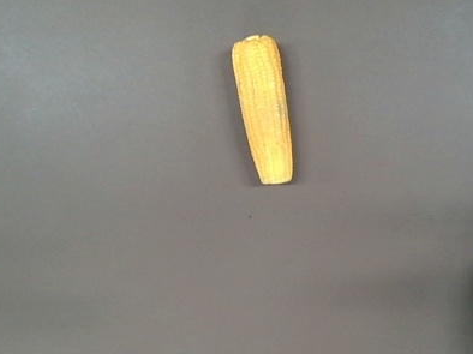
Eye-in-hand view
Would you mind estimating how wide the corn is, in centimetres?
Answer:
4.6 centimeters
Determine the length of the corn. [centimetres]
Answer:
15.1 centimeters
